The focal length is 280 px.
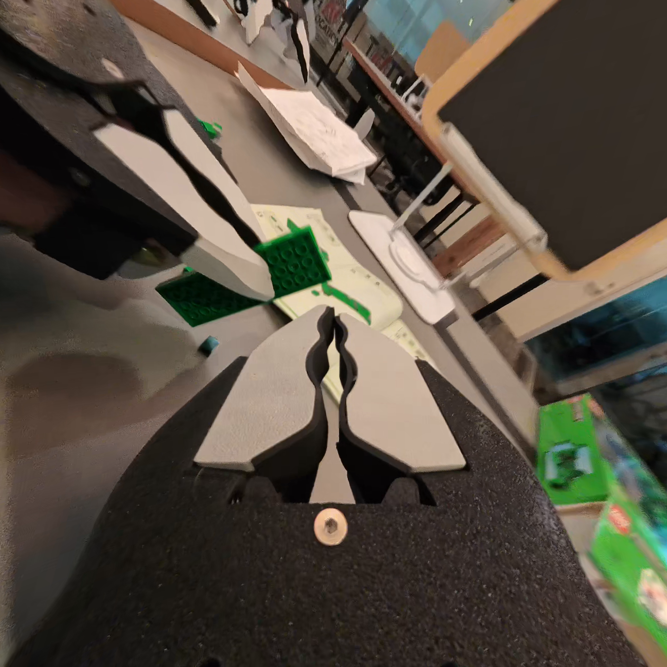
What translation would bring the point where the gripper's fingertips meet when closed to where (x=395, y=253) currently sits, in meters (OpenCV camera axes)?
(0.103, -0.124, 0.324)

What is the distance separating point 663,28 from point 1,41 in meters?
0.56

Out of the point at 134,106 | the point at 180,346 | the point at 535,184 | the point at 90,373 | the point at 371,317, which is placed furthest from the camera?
the point at 535,184

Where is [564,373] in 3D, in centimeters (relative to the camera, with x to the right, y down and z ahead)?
(273.6, 47.2, 331.7)

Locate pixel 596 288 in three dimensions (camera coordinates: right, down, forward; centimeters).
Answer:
(266.3, -45.8, 282.8)

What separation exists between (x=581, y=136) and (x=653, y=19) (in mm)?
123

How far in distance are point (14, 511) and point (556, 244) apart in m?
0.50

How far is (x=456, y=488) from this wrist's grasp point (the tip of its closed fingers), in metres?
0.10

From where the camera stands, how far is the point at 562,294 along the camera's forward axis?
118.49 inches

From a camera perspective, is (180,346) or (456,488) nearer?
(456,488)

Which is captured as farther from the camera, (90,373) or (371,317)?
(371,317)

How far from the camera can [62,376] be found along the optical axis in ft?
0.44

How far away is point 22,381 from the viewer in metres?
0.12

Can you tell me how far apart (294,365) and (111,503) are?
5.3 centimetres

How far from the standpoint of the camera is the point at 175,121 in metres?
0.12

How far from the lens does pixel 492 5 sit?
3138mm

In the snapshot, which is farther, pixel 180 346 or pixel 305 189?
pixel 305 189

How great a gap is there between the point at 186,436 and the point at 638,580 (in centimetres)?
39.7

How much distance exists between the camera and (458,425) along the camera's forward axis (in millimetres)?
72

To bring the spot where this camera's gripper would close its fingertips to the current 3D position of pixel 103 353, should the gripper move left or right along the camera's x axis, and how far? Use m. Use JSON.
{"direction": "left", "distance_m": 0.122}

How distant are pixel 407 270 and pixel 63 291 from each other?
0.42 m

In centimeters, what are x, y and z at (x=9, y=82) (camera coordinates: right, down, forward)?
(-8.1, -6.3, 7.0)

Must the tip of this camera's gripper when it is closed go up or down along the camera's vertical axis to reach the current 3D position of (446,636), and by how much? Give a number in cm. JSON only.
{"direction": "down", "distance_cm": 5.1}

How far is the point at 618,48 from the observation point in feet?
1.03

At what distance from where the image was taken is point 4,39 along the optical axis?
7.1cm

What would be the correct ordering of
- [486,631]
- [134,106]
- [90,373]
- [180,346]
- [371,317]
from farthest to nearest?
1. [371,317]
2. [180,346]
3. [90,373]
4. [134,106]
5. [486,631]

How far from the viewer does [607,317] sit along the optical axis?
2.98m
